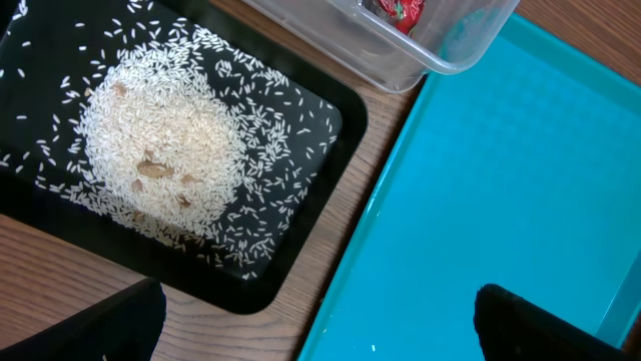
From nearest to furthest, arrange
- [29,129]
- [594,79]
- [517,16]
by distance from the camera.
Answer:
[29,129] → [517,16] → [594,79]

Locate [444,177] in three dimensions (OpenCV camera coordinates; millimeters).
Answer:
(109, -3, 289)

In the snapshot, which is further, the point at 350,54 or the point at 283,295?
the point at 283,295

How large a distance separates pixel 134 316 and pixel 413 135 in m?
0.245

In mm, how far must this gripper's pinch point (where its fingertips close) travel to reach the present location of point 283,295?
203

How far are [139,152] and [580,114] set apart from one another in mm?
386

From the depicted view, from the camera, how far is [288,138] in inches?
10.45

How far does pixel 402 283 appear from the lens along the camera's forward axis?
0.297 m

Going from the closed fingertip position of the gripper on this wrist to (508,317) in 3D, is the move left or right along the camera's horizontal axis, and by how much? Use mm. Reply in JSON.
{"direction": "right", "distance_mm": 47}

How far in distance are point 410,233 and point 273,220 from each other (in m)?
0.121

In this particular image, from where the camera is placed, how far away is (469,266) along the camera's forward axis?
30.4 cm

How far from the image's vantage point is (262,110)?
26.0 cm

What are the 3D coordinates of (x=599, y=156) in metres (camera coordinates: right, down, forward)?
(0.265, -0.023, 0.307)

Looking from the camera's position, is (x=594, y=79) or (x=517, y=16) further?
(x=594, y=79)

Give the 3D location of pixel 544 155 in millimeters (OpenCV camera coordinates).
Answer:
(207, -24, 300)

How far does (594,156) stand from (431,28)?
201mm

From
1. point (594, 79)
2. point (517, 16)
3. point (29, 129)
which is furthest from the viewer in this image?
point (594, 79)

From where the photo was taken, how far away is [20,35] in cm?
23.1

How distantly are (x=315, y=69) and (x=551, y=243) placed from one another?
0.277 metres

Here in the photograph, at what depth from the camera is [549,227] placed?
0.310 m

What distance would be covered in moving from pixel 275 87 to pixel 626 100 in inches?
12.61

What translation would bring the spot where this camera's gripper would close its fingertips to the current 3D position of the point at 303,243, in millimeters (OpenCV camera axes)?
(-13, 16, 169)

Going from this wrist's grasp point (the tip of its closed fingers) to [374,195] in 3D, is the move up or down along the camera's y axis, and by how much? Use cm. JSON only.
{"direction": "up", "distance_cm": 2.2}

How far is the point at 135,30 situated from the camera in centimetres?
24.0

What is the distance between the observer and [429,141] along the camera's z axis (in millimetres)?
283

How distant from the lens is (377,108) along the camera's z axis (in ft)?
0.905

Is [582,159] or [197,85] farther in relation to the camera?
[582,159]
